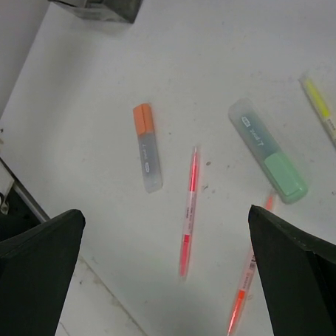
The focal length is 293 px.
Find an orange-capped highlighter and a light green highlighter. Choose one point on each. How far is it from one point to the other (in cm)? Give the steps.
Orange-capped highlighter: at (147, 147), depth ≈ 37.0 cm
Light green highlighter: at (268, 151), depth ≈ 27.6 cm
Offset across the image ≈ 12.4 cm
Depth offset = 37.0 − 27.6 = 9.4 cm
Straight-line distance = √(offset across the image² + depth offset²) = √(12.4² + 9.4²) = 15.6 cm
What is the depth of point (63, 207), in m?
0.46
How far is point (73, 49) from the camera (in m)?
0.53
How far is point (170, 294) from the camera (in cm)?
32.4
